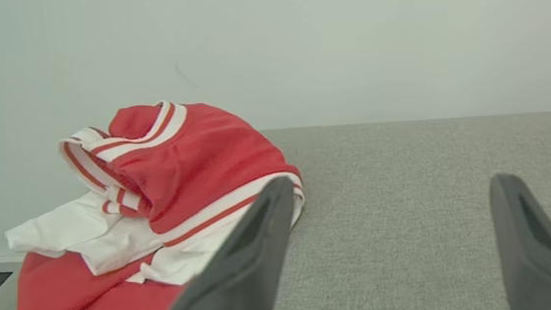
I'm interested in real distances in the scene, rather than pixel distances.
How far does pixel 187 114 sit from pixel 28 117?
0.52 meters

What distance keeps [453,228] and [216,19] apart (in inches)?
18.62

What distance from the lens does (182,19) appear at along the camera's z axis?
2.247 ft

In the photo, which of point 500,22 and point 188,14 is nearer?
point 500,22

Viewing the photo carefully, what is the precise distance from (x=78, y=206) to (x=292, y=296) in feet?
0.56

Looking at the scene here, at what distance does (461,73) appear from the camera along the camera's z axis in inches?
24.64

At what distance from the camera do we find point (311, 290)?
291 millimetres

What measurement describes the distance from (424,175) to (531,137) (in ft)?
0.38

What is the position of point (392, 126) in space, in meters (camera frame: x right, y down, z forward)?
(0.117, -0.029, 0.478)

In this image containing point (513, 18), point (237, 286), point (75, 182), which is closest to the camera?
point (237, 286)

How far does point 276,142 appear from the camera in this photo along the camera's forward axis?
1.668 ft

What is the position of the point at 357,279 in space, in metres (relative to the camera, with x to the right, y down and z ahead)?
(0.049, 0.077, 0.290)

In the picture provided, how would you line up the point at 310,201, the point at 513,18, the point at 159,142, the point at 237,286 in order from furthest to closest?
the point at 513,18, the point at 310,201, the point at 159,142, the point at 237,286

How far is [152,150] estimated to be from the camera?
0.33 meters

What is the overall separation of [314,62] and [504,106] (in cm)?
27.1

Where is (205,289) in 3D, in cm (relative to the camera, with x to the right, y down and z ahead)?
(-1.1, 2.2, 8.3)

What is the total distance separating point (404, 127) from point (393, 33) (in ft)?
0.67

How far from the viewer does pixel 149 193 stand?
1.026ft

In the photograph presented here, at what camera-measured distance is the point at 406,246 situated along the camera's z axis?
0.30m

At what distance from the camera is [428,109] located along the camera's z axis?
0.66 m

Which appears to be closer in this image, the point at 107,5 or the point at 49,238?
the point at 49,238

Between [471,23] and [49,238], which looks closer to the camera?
[49,238]

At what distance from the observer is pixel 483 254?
278 millimetres
